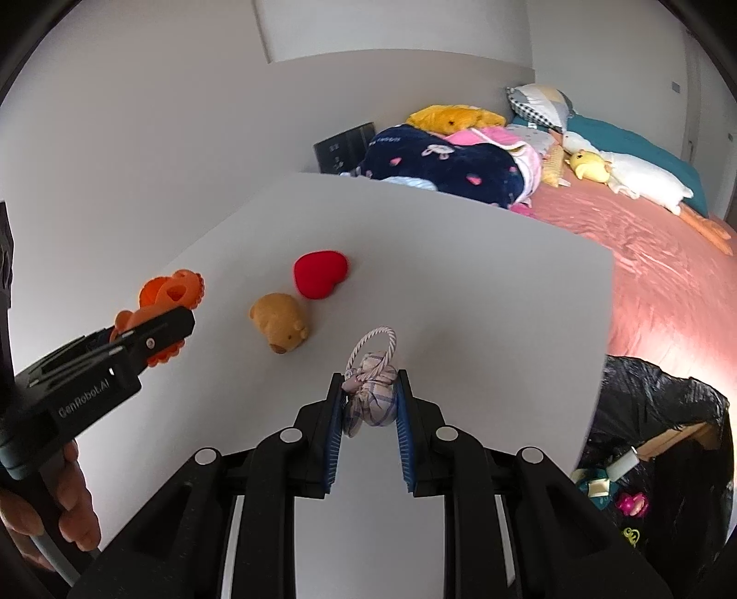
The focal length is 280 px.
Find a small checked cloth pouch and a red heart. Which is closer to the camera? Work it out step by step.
Small checked cloth pouch: at (374, 396), depth ≈ 11.2 cm
Red heart: at (319, 273), depth ≈ 22.1 cm
Compare the depths: 11.2 < 22.1
Answer: small checked cloth pouch
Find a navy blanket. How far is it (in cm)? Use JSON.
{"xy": [438, 166], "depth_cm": 39.9}
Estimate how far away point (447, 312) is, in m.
0.20
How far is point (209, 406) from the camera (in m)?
0.18
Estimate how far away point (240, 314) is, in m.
0.23
